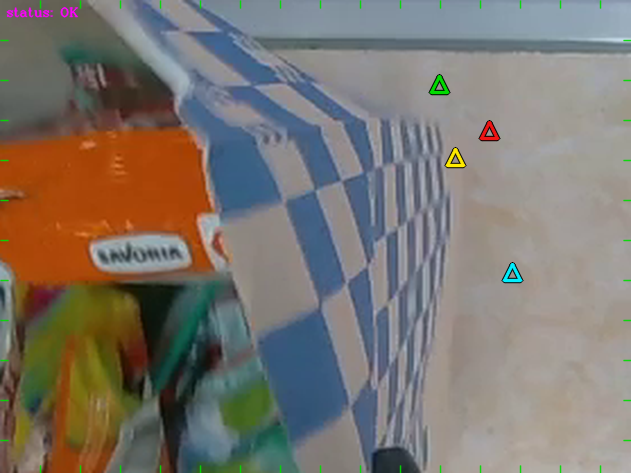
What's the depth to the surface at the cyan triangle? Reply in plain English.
16.4 in.
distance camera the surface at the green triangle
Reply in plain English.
17.3 in or so.
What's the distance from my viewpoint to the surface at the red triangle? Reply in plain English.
It's roughly 17.0 in from the lens.
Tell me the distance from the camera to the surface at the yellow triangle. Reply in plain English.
Close to 16.9 in.
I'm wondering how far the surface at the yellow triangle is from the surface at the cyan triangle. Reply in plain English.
They're about 2.4 in apart.
